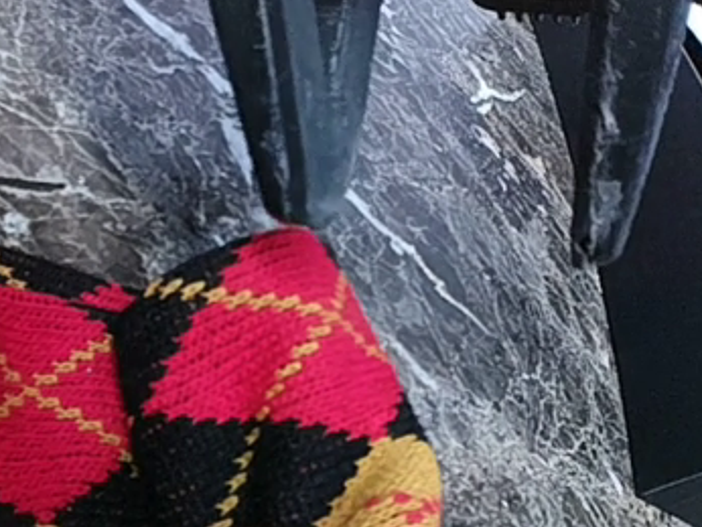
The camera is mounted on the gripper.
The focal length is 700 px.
true distance the spot at pixel column 443, row 159 to the spot at pixel column 61, row 195: 14.2 cm
estimated 3D distance, the spot at pixel column 672, row 463 to the spot at pixel column 455, row 82: 16.9 cm
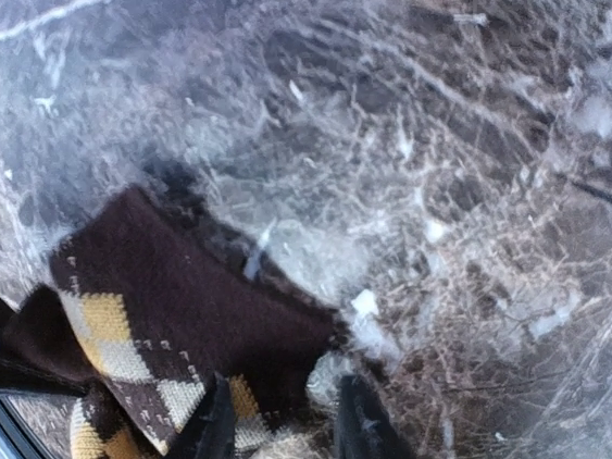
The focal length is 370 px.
true distance the spot at pixel column 29, row 361 to the spot at pixel column 49, row 344: 0.9 cm
estimated 3D distance, the spot at pixel column 317, row 417 to the spot at pixel column 326, row 173: 6.7 cm
